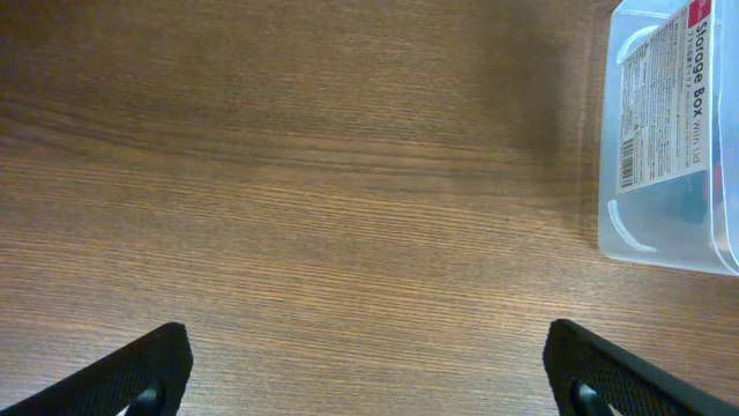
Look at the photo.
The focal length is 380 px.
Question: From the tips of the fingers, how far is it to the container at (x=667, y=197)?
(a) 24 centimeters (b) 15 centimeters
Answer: b

